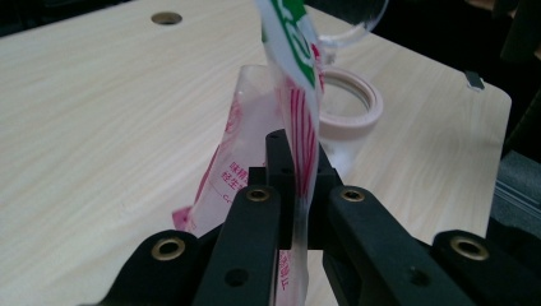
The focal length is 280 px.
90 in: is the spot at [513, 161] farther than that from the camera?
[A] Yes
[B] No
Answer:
[B] No
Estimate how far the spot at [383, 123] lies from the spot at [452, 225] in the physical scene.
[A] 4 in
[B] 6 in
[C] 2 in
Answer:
[B] 6 in
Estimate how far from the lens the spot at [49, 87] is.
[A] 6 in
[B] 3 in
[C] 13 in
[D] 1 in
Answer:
[C] 13 in
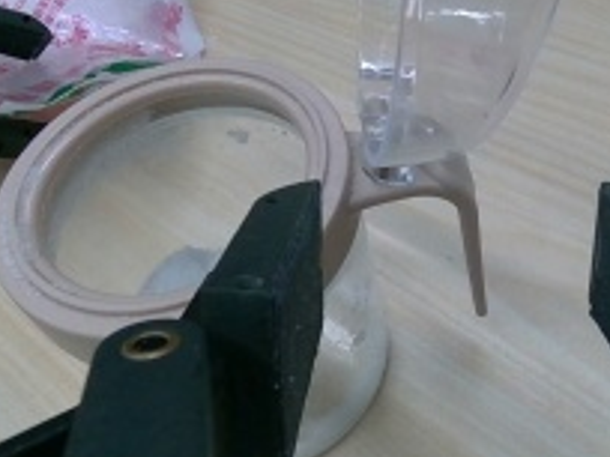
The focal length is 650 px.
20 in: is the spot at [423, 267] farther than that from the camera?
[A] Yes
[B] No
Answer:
[B] No
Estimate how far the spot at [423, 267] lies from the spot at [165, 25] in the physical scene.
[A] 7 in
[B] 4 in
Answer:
[A] 7 in
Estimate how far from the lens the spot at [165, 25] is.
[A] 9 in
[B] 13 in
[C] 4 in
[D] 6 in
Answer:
[B] 13 in
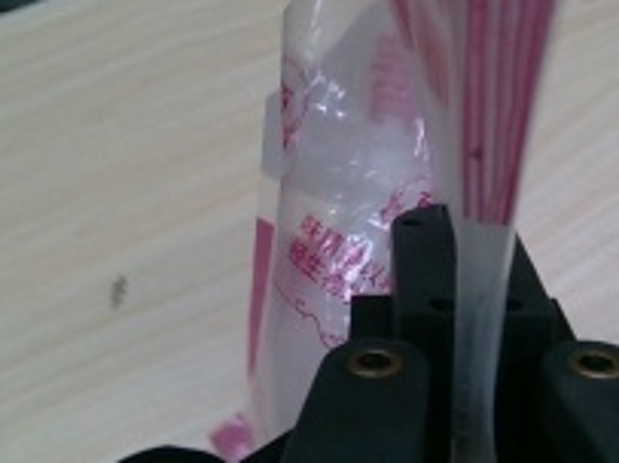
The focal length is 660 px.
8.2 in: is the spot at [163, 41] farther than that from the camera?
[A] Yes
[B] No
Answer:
[A] Yes
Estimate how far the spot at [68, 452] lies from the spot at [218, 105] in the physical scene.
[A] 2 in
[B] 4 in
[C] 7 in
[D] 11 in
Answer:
[C] 7 in
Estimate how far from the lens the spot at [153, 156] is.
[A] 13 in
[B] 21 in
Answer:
[A] 13 in
